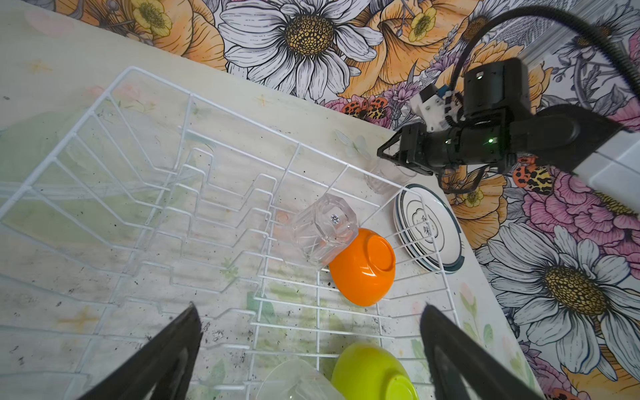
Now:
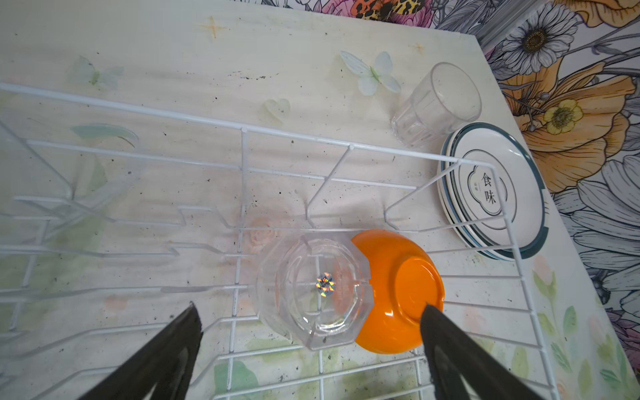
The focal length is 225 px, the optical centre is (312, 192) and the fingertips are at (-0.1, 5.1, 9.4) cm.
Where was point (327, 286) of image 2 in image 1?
[335, 220]
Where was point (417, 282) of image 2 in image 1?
[379, 251]
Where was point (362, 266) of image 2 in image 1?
[352, 216]
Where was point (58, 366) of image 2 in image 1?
[155, 272]
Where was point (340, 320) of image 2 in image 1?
[339, 238]
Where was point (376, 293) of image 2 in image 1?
[356, 250]
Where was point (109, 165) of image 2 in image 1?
[199, 158]
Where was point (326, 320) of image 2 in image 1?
[334, 235]
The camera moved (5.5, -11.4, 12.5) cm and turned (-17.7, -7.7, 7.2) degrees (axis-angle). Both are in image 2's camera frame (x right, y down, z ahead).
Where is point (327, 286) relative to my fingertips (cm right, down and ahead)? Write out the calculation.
In image 1: (335, 220)
Lens distortion: small
Without the rotation = (335, 220) rotated by (17.7, 7.7, -7.2) degrees = (366, 145)
Shift in y = 145 − 286 = -141 px
Pixels from centre = 145 − 192 = -47 px
Depth = (focal length × move down − pixels from centre × move ahead) / shift = (225 × (-11.4) − (-47) × 12.5) / (-141) = (-2565 − (-587.5)) / (-141) = -1977.5 / (-141) = 14.0 cm
Right of the camera ≈ 1.0 cm
Down from the camera ≈ 5.5 cm
From the fingertips = (right, down, depth) − fingertips = (1.0, 5.5, 14.0) − (-0.1, 5.1, 9.4) = (1.1, 0.4, 4.6) cm
Is that point where the fingertips would close? no
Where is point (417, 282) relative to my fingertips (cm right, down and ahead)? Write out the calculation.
In image 1: (379, 251)
Lens distortion: small
Without the rotation = (379, 251) rotated by (17.7, 7.7, -7.2) degrees = (414, 170)
Shift in y = 170 − 282 = -112 px
Pixels from centre = 170 − 192 = -22 px
Depth = (focal length × move down − pixels from centre × move ahead) / shift = (225 × (-11.4) − (-22) × 12.5) / (-112) = (-2565 − (-275)) / (-112) = -2290 / (-112) = 20.4 cm
Right of the camera ≈ 9.6 cm
Down from the camera ≈ 7.6 cm
From the fingertips = (right, down, depth) − fingertips = (9.6, 7.6, 20.4) − (-0.1, 5.1, 9.4) = (9.7, 2.5, 11.0) cm
Is that point where the fingertips would close? no
